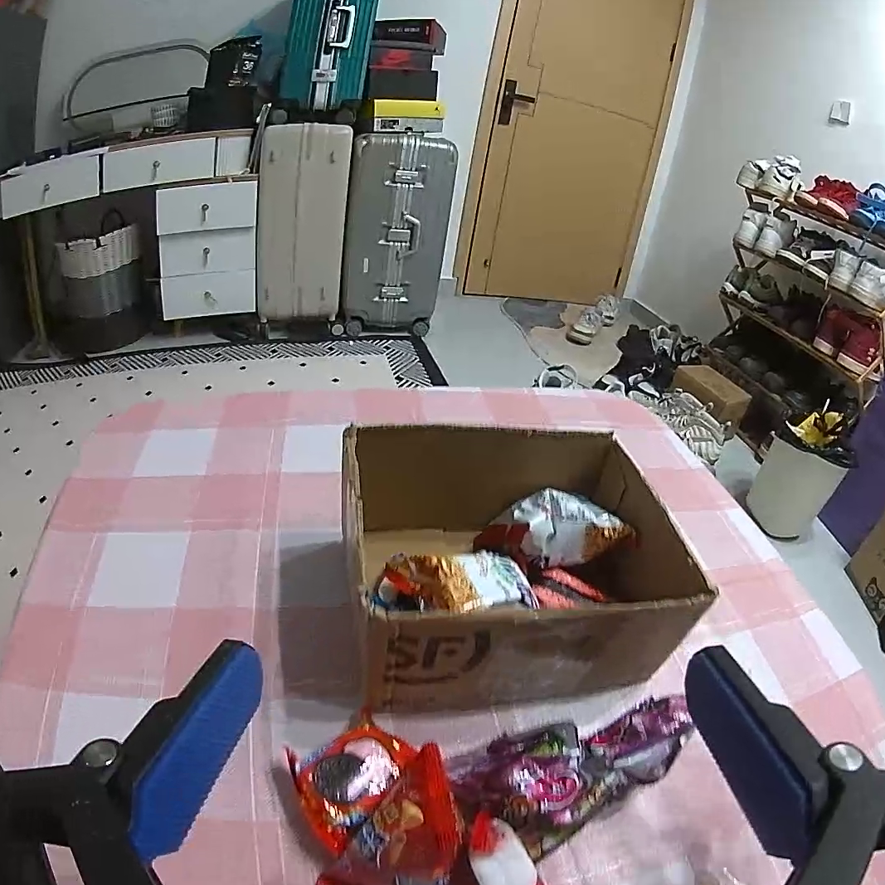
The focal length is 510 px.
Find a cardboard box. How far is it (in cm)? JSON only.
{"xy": [425, 489], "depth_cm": 38.6}
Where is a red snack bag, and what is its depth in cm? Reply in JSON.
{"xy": [342, 781], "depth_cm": 22.8}
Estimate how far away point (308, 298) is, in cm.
168.9
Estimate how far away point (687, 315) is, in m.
2.296
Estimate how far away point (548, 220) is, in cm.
227.8
